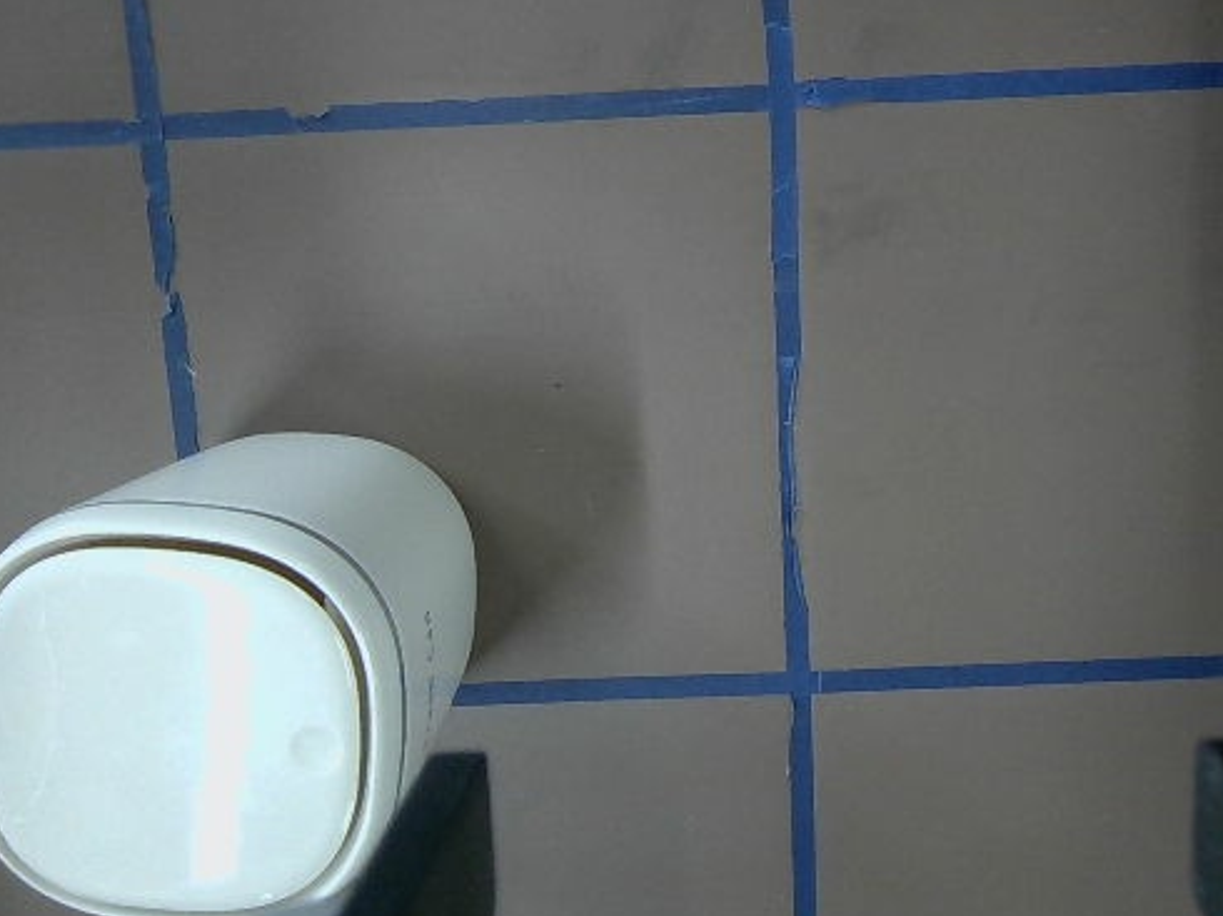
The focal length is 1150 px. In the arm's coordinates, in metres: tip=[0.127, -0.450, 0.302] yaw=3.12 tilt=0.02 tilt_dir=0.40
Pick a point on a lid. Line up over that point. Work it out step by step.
Lid: at (170, 707)
Spot straight below the gripper: (797, 420)
Offset right in the picture: about -0.187 m
Offset up in the picture: about -0.060 m
Picture right, in the arm's axes = (cos(yaw), sin(yaw)) = (cos(3.12), sin(3.12)) = (-1.000, 0.022)
Picture up, in the arm's axes = (-sin(yaw), cos(yaw)) = (-0.022, -1.000)
Move = offset right * picture right + offset up * picture up = -0.187 * (-1.000, 0.022) + (-0.060) * (-0.022, -1.000) = (0.188, 0.056) m
New position = tip + move = (0.127, -0.450) + (0.188, 0.056) = (0.315, -0.394) m
Length of the move = sqrt(0.188^2 + 0.056^2) = 0.196 m
Lined up before the move (within 0.02 m)? 0.196 >= 0.02, so no
